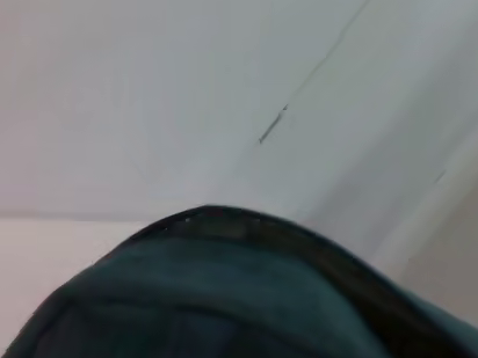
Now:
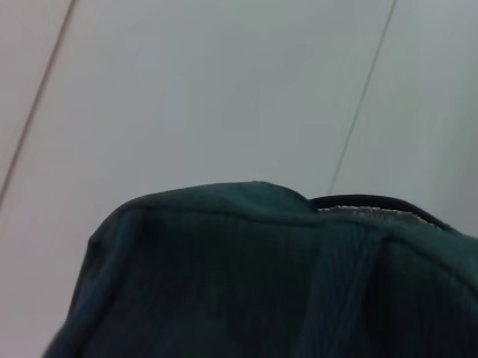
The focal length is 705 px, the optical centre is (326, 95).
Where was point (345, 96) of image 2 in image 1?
[342, 2]
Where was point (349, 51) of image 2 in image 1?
out of view
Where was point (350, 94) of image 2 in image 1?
[348, 1]
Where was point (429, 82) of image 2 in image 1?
[427, 6]
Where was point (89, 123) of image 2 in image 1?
out of view
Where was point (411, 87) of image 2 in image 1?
[408, 7]
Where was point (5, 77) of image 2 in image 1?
out of view
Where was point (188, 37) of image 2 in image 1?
out of view
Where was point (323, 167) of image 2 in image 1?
[294, 65]
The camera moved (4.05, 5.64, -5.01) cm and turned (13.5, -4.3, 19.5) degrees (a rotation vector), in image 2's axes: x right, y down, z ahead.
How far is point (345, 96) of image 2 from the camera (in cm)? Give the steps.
In image 1: (342, 2)
Lens distortion: small
Without the rotation = (342, 2) rotated by (-13.5, 4.3, -19.5) degrees = (390, 157)
Shift in y = 157 - 96 = 61 px
Pixels from centre = 157 - 95 = 62 px
Depth = (focal length * move down - pixels from centre * move ahead) / shift = (705 * 5.64 - 62 * (-5.01)) / 61 = (3976.2 - (-310.62)) / 61 = 4286.82 / 61 = 70.3 cm
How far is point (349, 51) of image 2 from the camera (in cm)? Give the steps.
In image 1: out of view, so can't triangulate
Depth ≈ 69.2 cm
